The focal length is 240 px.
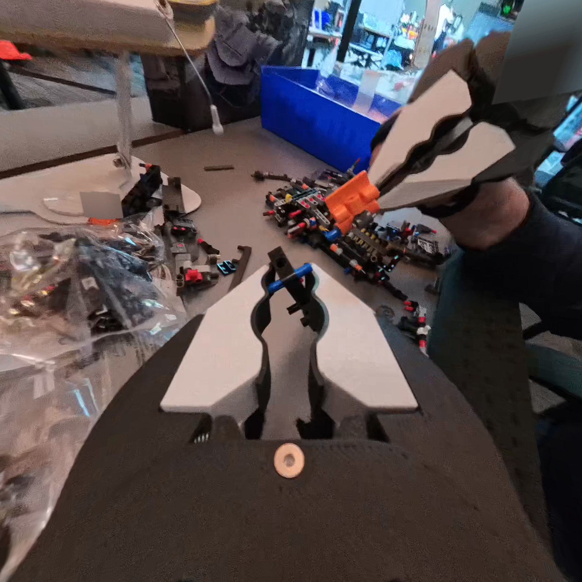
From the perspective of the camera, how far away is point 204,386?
0.068 meters

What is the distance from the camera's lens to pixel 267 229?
0.330 m

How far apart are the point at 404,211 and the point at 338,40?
4.197m

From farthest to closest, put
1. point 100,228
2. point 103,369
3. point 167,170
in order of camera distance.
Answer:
point 167,170 → point 100,228 → point 103,369

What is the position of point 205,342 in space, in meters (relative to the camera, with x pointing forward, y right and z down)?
(0.082, -0.029, 0.017)

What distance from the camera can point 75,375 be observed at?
0.469 ft

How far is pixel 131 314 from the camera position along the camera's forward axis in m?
0.183

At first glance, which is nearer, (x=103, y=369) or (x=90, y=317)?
(x=103, y=369)

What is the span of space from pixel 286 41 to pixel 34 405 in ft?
2.447

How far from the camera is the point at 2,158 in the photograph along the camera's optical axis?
30.5cm

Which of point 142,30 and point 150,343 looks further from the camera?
point 142,30

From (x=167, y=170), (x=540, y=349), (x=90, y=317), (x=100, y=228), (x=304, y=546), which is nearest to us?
(x=304, y=546)

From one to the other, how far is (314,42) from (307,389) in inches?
157.46

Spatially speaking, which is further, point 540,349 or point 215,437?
point 540,349

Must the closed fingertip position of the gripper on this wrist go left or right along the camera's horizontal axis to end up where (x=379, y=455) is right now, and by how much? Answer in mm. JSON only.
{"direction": "right", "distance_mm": 18}

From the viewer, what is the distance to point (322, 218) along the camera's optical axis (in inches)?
13.00

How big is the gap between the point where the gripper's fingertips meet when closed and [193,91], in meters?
0.466

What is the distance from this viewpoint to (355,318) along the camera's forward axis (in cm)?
9.2

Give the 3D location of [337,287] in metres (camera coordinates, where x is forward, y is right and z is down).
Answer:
(0.110, 0.021, -0.002)

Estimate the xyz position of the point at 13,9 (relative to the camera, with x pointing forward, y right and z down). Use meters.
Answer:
(0.145, -0.165, -0.168)

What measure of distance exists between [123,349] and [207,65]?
505 millimetres

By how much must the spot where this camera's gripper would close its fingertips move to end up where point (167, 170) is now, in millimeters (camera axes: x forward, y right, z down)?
(215, -185, -165)

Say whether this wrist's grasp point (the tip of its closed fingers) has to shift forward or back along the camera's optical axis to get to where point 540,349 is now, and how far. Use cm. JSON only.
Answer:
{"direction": "forward", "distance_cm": 27.1}

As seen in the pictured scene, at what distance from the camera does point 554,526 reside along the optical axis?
24.4 cm

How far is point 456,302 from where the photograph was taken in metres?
0.290

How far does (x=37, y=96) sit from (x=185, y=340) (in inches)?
117.13

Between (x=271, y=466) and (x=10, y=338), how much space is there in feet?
0.678
